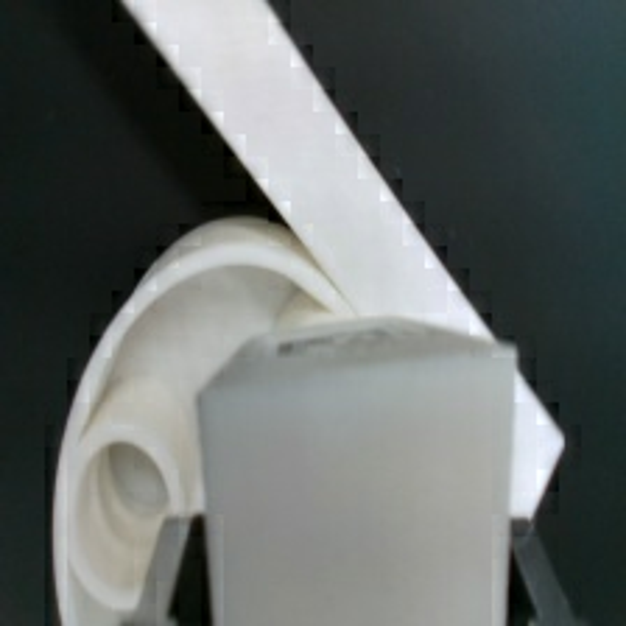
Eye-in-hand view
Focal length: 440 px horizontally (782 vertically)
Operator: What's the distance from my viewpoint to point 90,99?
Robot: 13.1 centimeters.
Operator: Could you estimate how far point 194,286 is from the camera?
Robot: 13.5 centimeters.
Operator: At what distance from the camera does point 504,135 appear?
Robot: 14.9 centimeters.
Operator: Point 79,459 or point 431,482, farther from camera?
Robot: Point 79,459.
